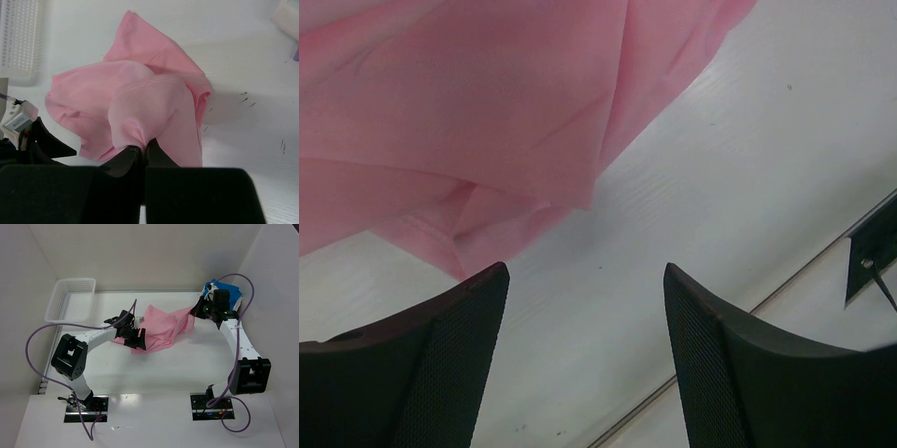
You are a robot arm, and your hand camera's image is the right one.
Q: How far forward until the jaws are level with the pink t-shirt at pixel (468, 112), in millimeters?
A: 57
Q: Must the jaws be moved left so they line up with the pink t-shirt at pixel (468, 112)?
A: yes
